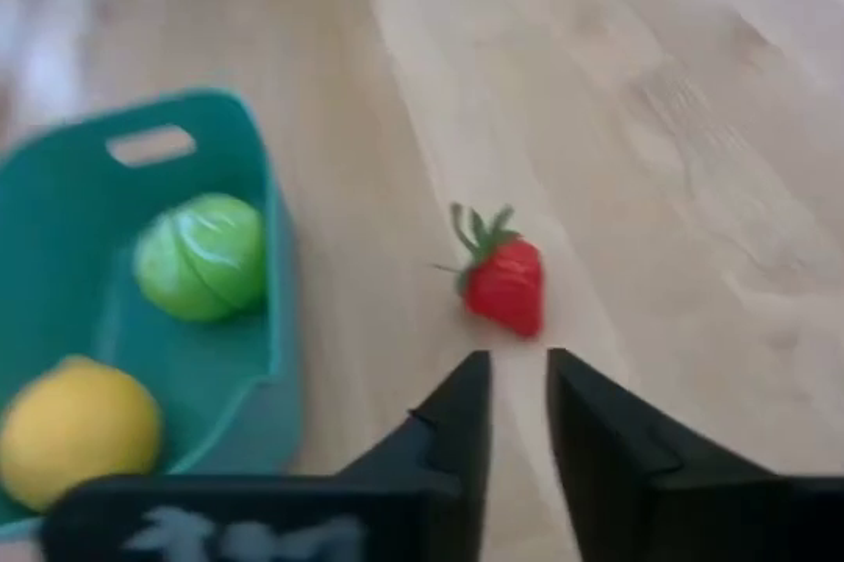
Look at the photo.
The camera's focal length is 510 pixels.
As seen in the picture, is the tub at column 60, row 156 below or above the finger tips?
above
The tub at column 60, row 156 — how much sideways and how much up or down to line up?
left by 176 mm; up by 33 mm
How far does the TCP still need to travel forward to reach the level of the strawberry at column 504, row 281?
67 mm
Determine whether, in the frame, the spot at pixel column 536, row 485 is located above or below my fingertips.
below
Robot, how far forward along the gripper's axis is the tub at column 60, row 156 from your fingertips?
111 mm
